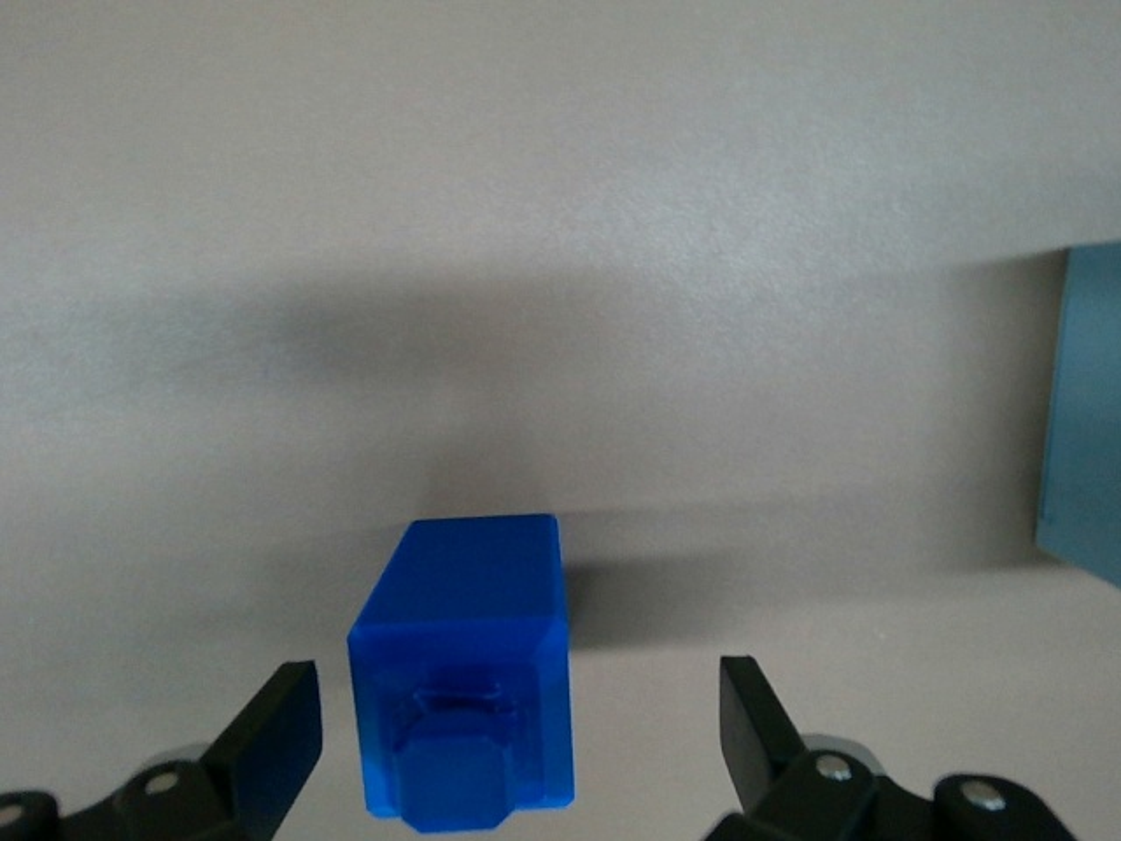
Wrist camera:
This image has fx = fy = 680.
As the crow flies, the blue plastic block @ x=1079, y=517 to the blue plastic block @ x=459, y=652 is 6.8 in.
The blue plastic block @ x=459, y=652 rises 3.2 in from the table.
